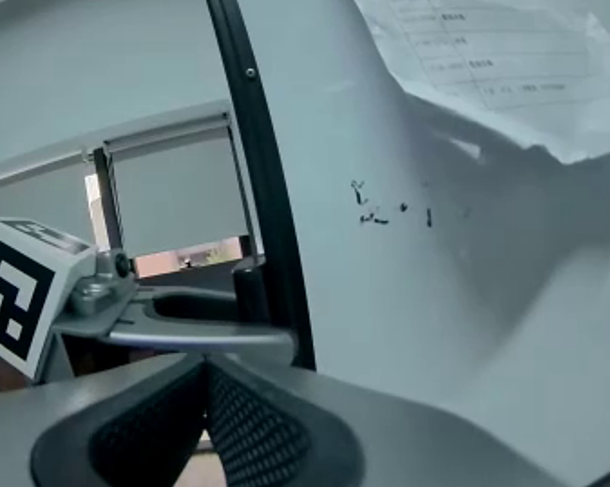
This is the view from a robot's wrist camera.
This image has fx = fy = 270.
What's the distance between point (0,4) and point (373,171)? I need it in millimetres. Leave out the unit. 2335
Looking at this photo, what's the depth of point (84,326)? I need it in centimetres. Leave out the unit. 10.2
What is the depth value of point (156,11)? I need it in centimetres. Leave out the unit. 101.0
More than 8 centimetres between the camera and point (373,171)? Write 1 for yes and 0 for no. 1
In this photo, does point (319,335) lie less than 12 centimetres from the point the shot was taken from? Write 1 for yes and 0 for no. 0
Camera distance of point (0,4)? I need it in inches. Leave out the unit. 23.8
